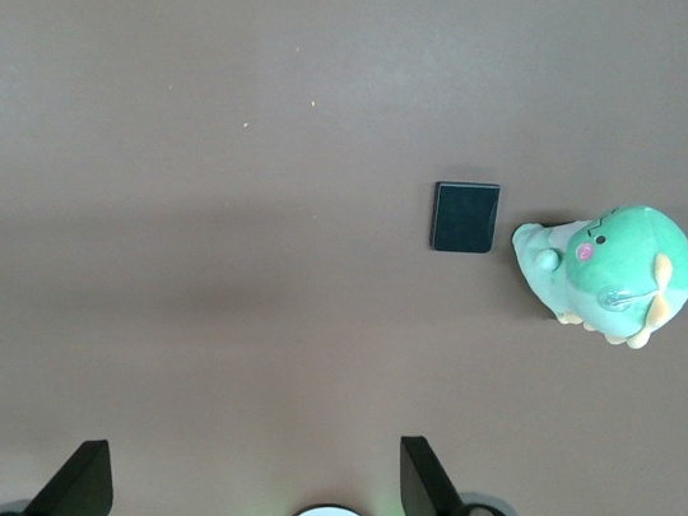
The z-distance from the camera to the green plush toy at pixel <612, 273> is 43.9 centimetres.
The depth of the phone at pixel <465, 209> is 58.9 centimetres.
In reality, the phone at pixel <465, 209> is 7.3 centimetres wide.
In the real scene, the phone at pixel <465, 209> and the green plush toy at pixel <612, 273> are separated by 18.5 centimetres, point to point.
